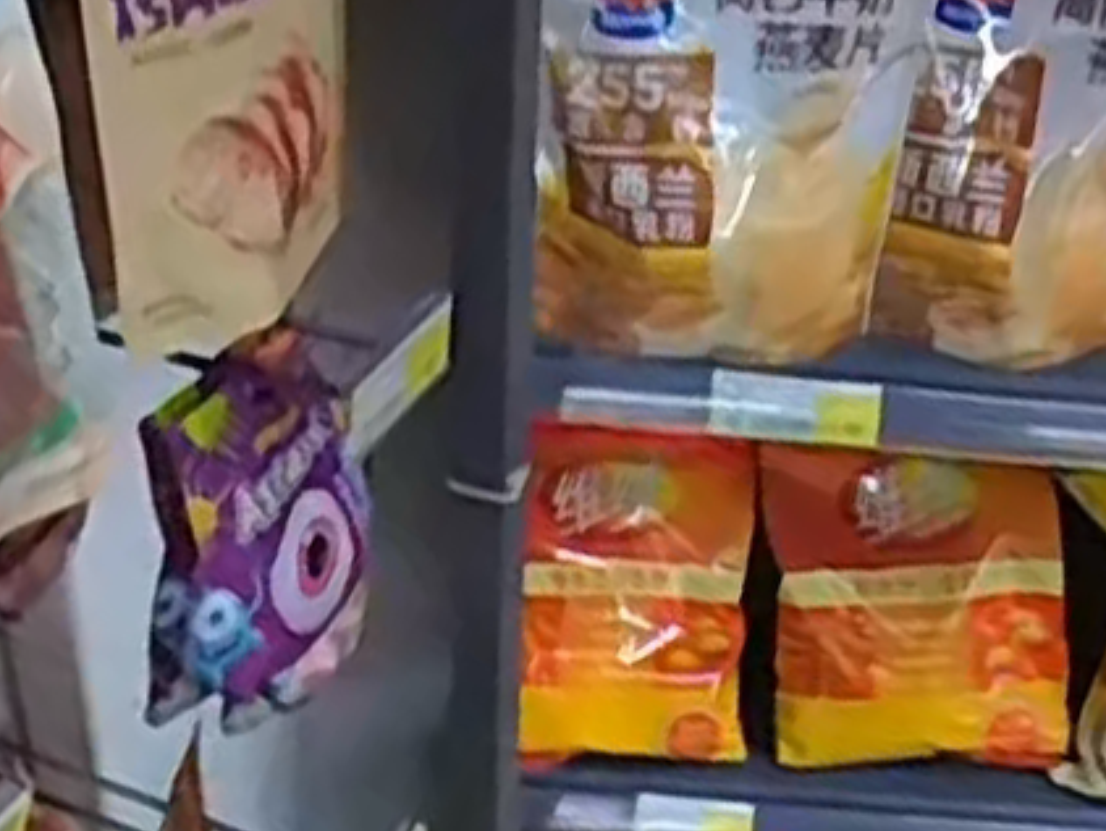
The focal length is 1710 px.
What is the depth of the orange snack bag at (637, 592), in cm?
122.8
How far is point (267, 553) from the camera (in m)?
0.77
